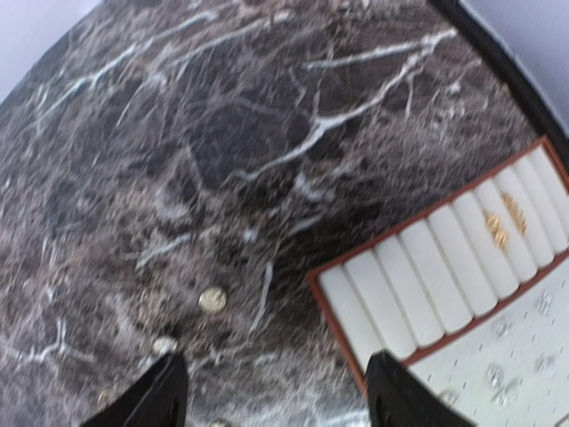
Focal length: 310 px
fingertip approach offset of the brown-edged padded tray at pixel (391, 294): 43 millimetres
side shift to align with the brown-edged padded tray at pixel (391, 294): right: 54 millimetres
